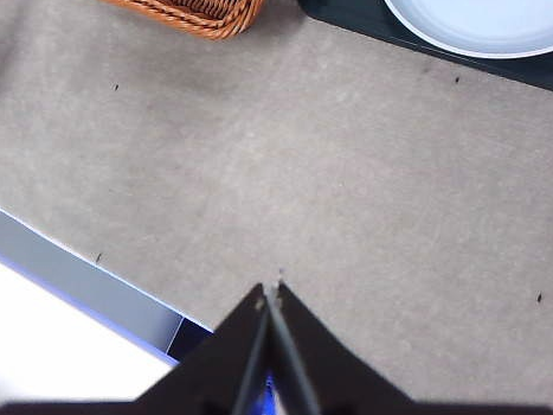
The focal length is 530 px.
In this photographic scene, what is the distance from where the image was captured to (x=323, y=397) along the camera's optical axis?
8.0cm

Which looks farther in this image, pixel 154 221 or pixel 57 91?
pixel 57 91

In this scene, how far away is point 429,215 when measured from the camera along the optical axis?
384 millimetres

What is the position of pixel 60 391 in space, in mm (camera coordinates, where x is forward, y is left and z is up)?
(495, 198, -169)

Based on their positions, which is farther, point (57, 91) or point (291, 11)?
point (57, 91)

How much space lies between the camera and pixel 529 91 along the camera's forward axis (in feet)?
1.240

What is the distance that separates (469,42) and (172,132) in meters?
0.249

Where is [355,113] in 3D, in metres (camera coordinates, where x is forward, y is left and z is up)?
(0.415, -0.062, 0.074)

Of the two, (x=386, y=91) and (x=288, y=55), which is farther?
(x=288, y=55)

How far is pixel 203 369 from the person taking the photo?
0.290 feet

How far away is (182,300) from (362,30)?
0.259 m

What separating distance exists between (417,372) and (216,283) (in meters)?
0.163

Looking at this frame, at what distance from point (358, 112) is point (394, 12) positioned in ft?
0.252

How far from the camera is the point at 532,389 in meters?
0.348

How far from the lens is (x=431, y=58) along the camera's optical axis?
1.328ft

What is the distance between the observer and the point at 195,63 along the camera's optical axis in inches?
18.40

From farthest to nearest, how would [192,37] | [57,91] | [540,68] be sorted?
[57,91] > [192,37] > [540,68]

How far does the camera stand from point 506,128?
37.9 cm

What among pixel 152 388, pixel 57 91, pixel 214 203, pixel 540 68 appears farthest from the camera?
pixel 57 91

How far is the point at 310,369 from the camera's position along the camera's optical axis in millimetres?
89

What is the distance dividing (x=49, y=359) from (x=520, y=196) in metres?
0.432

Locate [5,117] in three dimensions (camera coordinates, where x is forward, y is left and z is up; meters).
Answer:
(0.523, 0.267, 0.088)

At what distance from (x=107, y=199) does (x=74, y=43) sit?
16.5 cm
